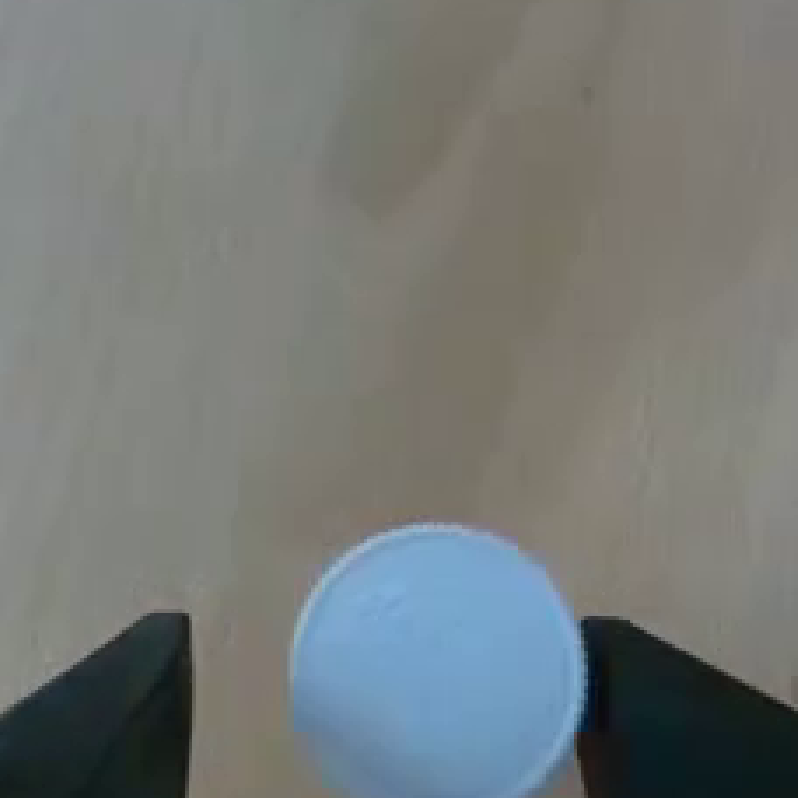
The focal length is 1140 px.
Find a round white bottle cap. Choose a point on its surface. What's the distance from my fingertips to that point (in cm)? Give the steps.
Where the fingertips would meet: at (406, 672), depth: about 11.0 cm
Round white bottle cap: at (439, 670), depth: about 10.0 cm
Ahead = object depth - fingertip depth = 10.0 - 11.0 = -1.0 cm
Right of the fingertips: about 0.2 cm
Down from the fingertips: about -0.2 cm
Straight-line distance = sqrt(ahead^2 + right^2 + down^2) = sqrt((-1.0)^2 + 0.2^2 + (-0.2)^2) = 1.0 cm
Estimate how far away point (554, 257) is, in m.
0.167
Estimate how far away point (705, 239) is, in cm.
16.3
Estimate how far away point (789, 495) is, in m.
0.154
